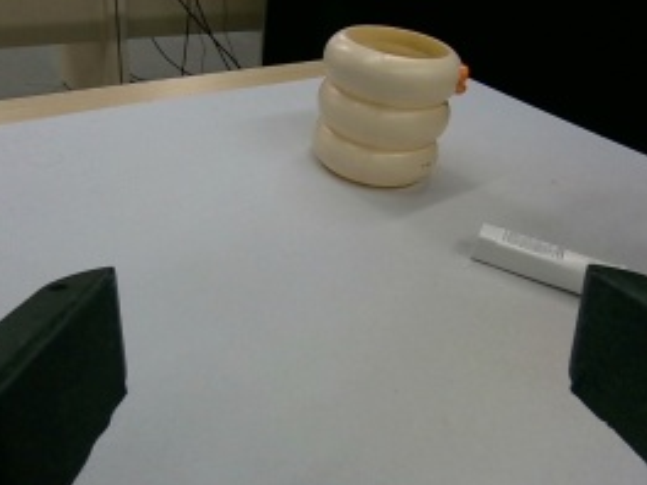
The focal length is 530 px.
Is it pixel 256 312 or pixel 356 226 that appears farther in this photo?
pixel 356 226

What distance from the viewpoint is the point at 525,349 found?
0.977ft

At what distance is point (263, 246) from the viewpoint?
1.103 feet

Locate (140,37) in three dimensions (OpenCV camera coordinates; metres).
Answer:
(-0.609, -0.682, 1.761)

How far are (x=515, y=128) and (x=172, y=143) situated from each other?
36.1 cm

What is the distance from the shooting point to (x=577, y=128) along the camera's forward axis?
60.7 cm

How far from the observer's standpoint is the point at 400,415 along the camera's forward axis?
0.247 m

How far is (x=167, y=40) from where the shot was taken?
1863 mm

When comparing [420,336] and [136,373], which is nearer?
[136,373]

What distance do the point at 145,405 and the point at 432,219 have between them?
24.5 cm

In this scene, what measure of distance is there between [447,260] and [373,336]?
3.79 inches

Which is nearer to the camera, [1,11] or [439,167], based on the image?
[439,167]

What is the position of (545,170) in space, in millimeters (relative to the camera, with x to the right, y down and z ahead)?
(205, -67, 500)

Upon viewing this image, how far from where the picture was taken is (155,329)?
0.265 meters

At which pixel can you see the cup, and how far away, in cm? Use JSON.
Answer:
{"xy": [390, 106], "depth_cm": 37.4}

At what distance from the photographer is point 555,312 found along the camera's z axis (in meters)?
0.328

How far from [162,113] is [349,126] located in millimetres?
183

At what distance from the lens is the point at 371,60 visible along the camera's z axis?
36.4 centimetres
